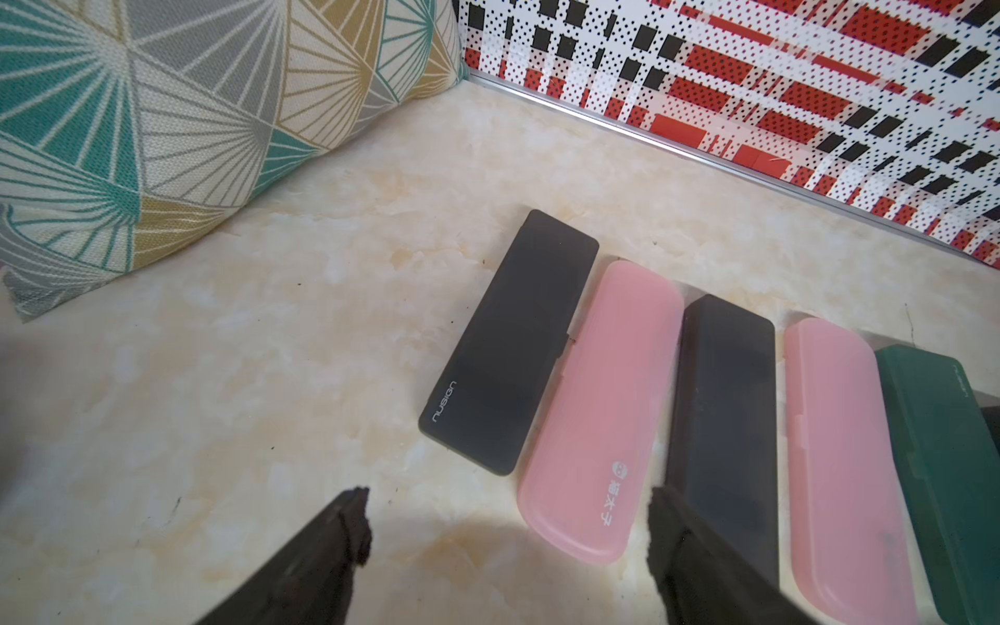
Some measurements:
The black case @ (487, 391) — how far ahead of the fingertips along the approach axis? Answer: I'd say 12.5 centimeters.
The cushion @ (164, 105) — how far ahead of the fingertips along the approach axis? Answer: I'd say 14.4 centimeters.
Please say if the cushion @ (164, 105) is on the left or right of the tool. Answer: I'm going with left.
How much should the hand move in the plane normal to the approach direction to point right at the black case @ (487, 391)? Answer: Move the gripper 1.1 centimeters to the left and 6.5 centimeters down.
